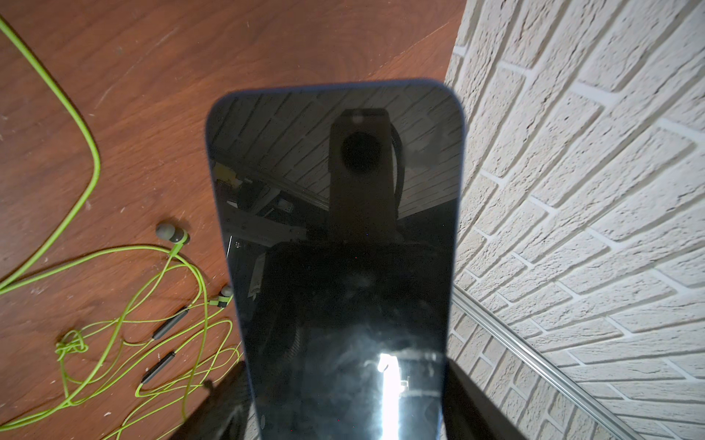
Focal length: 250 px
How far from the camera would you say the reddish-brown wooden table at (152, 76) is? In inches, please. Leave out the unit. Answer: 5.4
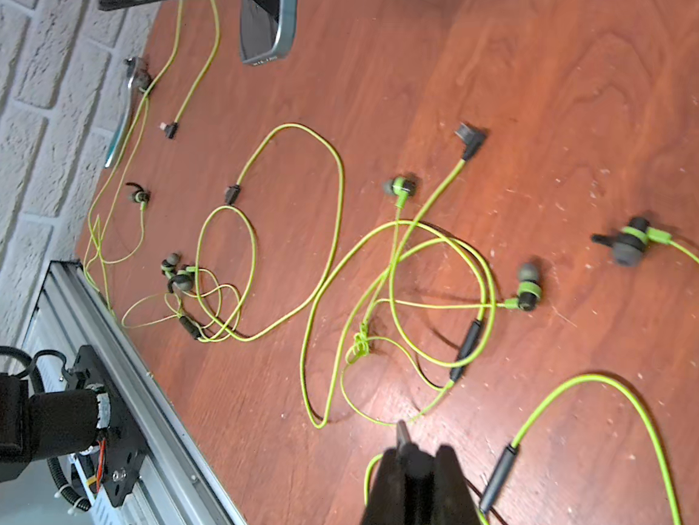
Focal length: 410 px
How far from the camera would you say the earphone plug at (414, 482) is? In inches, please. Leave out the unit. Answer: 3.2
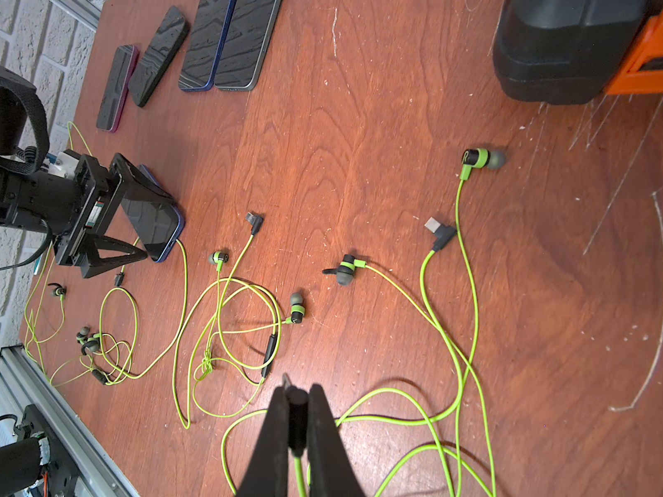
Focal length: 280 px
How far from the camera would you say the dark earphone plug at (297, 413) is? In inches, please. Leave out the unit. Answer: 3.1
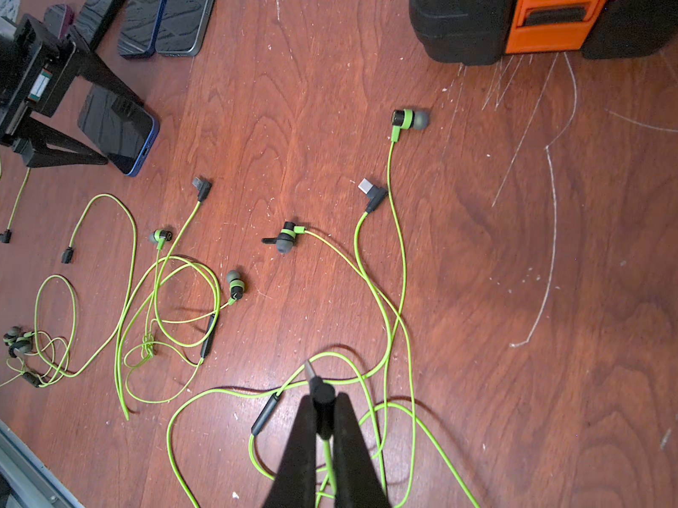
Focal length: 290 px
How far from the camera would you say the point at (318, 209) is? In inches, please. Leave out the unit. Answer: 8.8
